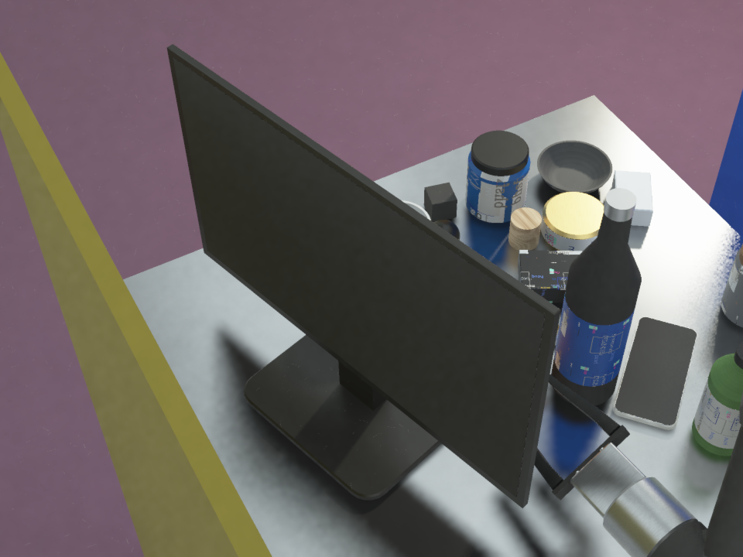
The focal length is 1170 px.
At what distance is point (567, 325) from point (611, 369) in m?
0.081

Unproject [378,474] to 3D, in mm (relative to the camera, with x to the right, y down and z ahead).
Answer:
(8, 215, 1280)

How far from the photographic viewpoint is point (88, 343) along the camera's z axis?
1277 millimetres

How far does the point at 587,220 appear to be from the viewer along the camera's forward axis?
149.3 centimetres

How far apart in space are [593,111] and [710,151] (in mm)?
1072

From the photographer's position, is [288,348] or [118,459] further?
[118,459]

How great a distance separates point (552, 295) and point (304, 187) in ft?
1.420

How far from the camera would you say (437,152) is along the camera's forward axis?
2666 mm

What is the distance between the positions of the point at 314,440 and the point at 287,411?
0.051 m

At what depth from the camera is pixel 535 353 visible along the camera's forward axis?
0.999 metres

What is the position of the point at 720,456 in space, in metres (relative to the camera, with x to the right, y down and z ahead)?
(0.389, 0.198, 1.302)

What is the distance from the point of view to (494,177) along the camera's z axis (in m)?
1.477

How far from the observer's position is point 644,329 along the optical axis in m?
1.410

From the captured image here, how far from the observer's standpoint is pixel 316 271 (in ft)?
3.994

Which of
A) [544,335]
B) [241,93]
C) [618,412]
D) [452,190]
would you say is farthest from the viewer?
[452,190]

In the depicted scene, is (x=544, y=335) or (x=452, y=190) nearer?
(x=544, y=335)

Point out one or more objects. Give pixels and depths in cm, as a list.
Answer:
- bowl [574, 166]: 160.4 cm
- box [546, 271]: 144.8 cm

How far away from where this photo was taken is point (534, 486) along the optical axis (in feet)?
4.196
